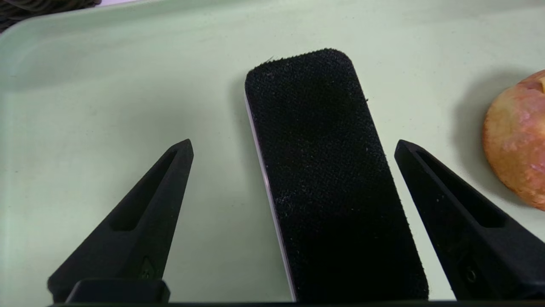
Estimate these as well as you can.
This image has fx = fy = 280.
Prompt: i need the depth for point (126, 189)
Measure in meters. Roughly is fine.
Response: about 0.16 meters

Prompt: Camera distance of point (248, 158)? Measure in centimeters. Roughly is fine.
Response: about 16 centimeters

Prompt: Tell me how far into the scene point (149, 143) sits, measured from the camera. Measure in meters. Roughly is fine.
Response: about 0.16 meters

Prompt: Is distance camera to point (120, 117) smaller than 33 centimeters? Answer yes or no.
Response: yes

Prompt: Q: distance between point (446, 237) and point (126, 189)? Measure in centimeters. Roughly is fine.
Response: about 15 centimeters

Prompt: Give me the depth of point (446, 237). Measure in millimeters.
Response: about 87 millimeters

